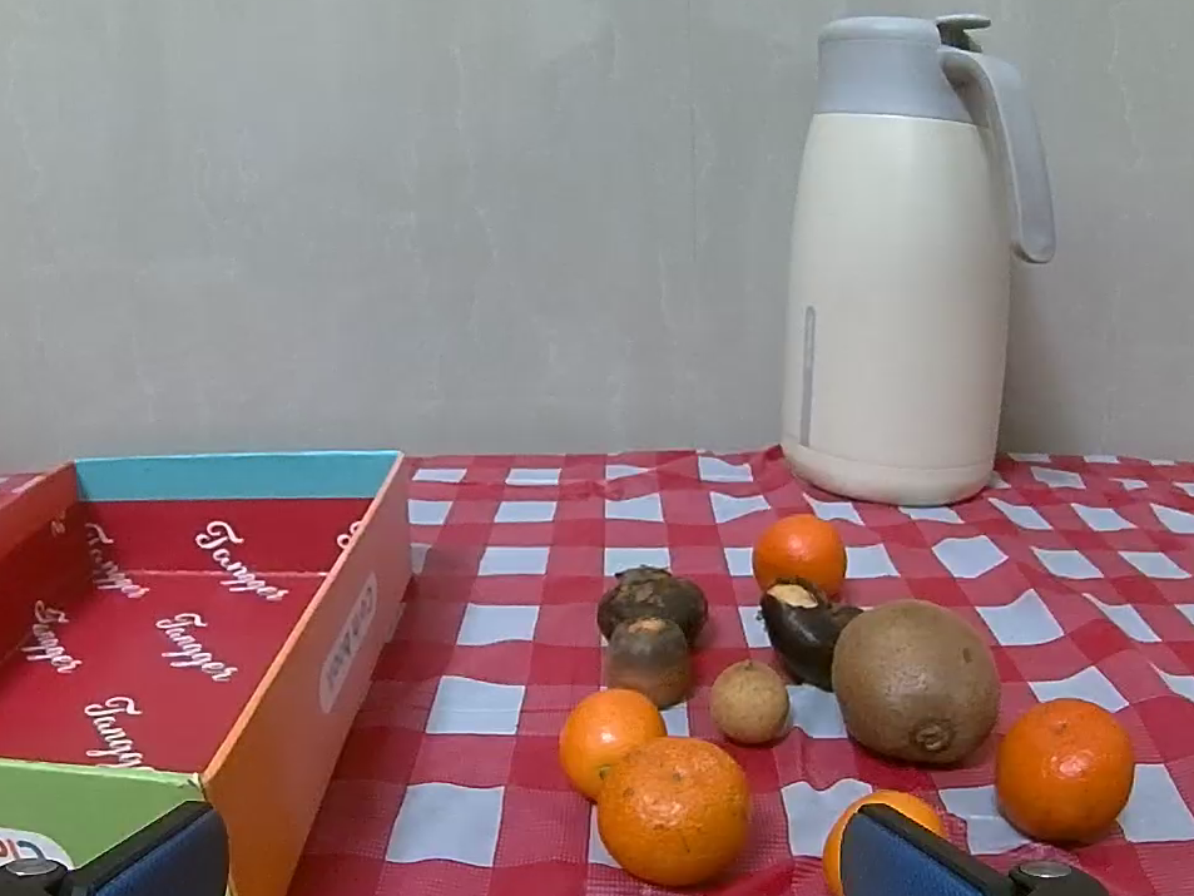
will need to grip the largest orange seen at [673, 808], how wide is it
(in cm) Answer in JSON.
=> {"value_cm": 3.8}
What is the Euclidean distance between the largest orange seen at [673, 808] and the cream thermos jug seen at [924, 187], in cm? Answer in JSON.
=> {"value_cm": 36.0}
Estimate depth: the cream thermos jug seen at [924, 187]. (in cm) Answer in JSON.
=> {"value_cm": 41.6}
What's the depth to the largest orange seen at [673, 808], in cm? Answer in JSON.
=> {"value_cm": 22.3}
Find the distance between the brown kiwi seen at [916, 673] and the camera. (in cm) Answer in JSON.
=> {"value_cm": 26.3}
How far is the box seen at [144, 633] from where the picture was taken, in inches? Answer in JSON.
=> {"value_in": 14.5}
